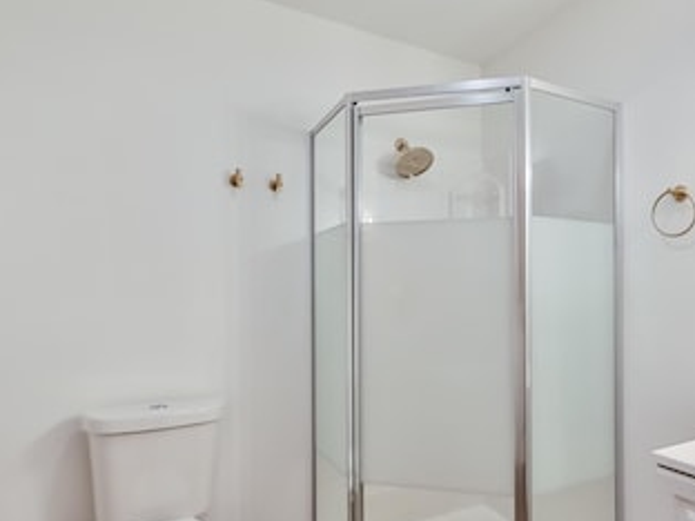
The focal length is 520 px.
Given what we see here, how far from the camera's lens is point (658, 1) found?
170cm

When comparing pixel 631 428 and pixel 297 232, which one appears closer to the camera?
pixel 631 428

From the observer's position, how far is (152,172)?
220cm

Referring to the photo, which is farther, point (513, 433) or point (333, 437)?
point (333, 437)

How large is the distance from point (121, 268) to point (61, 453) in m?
0.67

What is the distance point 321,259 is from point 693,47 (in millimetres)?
1605

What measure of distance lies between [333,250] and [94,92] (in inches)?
39.3

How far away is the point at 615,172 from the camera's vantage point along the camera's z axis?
5.99 ft

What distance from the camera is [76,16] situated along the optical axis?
2.17 m

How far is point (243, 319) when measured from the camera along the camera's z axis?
2286mm

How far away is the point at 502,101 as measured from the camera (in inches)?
70.1

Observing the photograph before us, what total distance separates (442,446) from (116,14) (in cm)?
199

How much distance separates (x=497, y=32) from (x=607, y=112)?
0.82 meters

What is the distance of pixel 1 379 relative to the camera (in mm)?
2000

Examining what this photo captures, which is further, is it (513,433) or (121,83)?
(121,83)

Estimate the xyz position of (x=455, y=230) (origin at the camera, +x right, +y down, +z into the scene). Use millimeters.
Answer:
(416, -105, 1847)

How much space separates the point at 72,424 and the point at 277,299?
0.83 m

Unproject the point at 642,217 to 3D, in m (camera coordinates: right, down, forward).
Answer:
(1.09, -0.16, 1.72)

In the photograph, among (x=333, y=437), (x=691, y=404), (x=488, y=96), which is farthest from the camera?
(x=333, y=437)

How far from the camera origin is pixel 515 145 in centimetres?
174

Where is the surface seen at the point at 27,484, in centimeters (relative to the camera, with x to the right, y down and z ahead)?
(-103, 77, 201)

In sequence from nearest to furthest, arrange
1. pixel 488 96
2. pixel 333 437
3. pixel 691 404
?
pixel 691 404 → pixel 488 96 → pixel 333 437

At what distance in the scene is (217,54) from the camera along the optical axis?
232 centimetres
